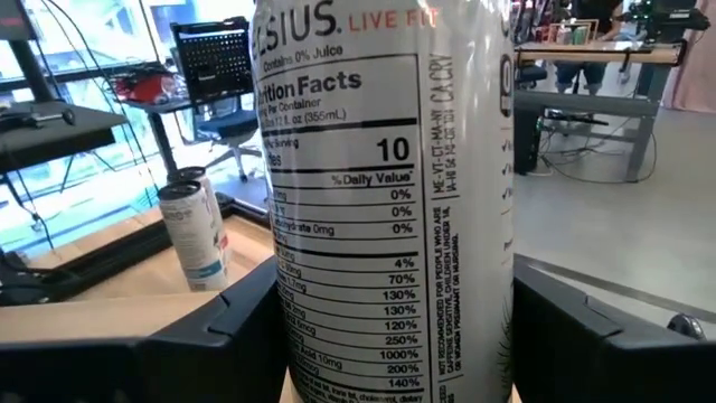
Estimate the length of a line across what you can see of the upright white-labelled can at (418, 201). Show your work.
Physical size ≈ 5.0 cm
Endpoints: (270, 201), (512, 201)
Size in the image = 512 − 270 = 242 px
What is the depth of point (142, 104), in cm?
217.3
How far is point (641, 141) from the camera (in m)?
2.639
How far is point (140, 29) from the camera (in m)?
3.075
